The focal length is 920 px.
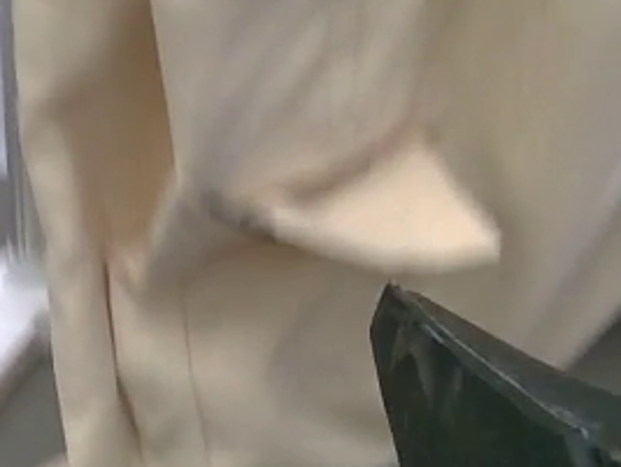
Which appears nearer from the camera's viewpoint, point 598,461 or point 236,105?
point 598,461

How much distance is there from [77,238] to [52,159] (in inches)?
1.22

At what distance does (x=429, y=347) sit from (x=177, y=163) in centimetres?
13.4

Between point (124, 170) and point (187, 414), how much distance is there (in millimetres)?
91

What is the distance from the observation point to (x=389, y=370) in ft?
0.49

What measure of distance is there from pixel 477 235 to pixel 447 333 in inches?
7.38

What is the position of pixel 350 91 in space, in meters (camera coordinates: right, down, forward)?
(0.011, -0.044, 0.287)

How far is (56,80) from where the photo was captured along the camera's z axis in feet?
0.84

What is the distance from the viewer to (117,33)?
25.6 centimetres

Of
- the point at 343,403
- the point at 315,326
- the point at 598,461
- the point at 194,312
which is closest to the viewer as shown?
the point at 598,461

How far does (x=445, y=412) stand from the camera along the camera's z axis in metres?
0.12

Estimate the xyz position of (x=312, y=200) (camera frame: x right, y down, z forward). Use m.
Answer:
(0.000, -0.011, 0.299)

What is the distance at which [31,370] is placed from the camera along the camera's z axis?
0.46 metres

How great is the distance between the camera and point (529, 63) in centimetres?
29.9

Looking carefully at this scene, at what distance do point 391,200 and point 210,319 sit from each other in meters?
0.07

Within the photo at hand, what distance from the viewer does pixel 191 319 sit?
0.31 metres

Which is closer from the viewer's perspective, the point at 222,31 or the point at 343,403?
the point at 222,31

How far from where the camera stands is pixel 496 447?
0.351ft

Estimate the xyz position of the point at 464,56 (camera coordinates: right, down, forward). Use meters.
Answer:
(0.051, -0.060, 0.324)

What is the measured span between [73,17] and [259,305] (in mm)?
125

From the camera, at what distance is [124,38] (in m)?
0.26

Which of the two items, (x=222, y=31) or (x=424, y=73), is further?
(x=424, y=73)

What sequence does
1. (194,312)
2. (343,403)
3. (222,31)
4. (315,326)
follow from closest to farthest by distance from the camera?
(222,31), (194,312), (315,326), (343,403)
